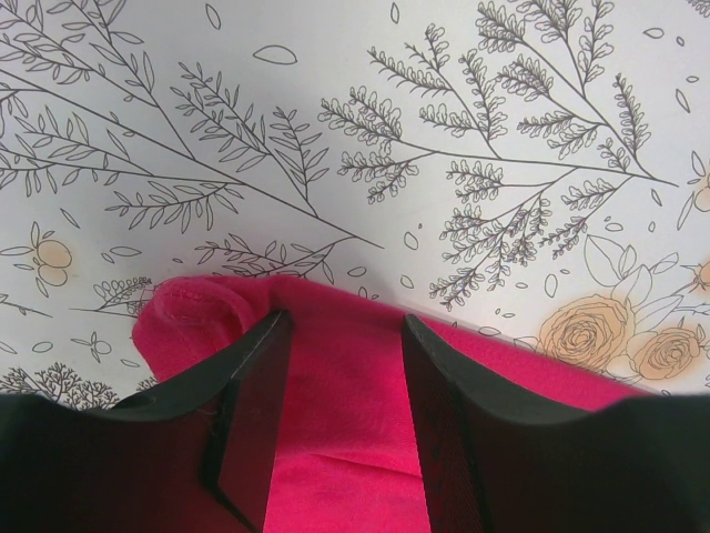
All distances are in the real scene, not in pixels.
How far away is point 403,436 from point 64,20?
16.7 cm

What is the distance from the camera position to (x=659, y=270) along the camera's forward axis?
0.520ft

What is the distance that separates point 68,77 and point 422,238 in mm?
112

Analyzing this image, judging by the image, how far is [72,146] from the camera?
4.84 inches

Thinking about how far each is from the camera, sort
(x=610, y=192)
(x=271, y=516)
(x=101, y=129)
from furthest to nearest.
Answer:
(x=271, y=516), (x=610, y=192), (x=101, y=129)

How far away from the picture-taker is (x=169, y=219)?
13.4 cm

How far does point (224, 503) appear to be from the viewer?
7.5 cm

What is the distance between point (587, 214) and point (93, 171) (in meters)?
0.157

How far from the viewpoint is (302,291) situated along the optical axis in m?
0.145

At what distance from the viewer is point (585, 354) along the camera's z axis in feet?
0.567

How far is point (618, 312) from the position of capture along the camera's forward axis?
16.5 cm

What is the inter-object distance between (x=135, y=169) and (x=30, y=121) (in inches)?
1.15

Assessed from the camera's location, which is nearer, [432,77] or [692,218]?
[432,77]

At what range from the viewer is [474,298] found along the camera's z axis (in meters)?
0.157

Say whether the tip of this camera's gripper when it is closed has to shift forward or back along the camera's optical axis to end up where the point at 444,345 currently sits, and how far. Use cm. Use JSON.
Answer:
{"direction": "back", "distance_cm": 4.0}

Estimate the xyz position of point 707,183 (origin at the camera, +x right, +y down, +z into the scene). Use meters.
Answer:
(0.122, -0.029, 0.145)

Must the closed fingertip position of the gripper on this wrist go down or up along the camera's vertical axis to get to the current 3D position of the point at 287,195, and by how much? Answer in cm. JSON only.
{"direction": "up", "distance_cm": 4.1}

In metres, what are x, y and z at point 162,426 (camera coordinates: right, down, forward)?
(-0.021, 0.018, 0.050)

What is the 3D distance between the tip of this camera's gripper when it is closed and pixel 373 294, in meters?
0.015

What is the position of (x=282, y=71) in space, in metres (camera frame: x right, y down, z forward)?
(-0.018, -0.055, 0.119)

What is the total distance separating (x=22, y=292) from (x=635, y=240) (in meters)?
0.209

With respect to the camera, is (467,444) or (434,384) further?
(434,384)

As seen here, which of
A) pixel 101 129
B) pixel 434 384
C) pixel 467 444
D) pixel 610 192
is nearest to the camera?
pixel 467 444

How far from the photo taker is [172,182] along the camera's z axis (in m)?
0.130

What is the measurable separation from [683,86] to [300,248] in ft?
0.418

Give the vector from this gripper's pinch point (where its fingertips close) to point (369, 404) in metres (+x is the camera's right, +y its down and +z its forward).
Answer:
(0.010, 0.031, 0.011)

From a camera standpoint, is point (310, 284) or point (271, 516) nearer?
point (310, 284)
